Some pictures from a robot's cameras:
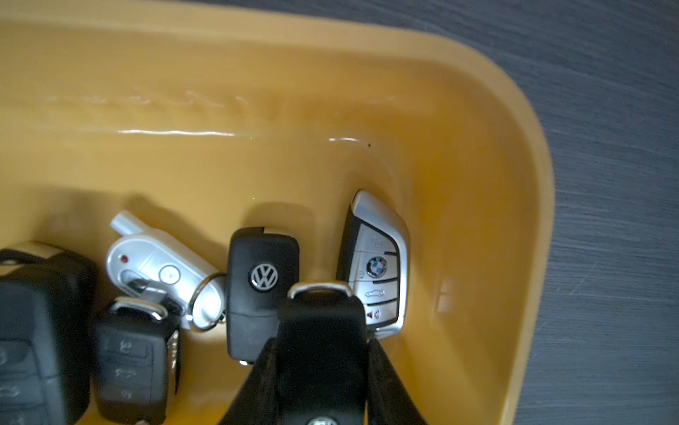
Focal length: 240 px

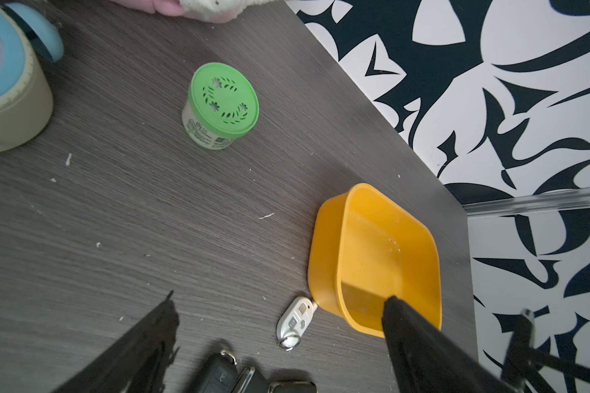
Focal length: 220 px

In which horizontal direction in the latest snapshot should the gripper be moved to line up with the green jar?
Left
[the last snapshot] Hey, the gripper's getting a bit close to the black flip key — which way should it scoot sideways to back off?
Right
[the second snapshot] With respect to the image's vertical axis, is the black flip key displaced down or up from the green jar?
Down
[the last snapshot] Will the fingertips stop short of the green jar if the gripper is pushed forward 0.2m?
No
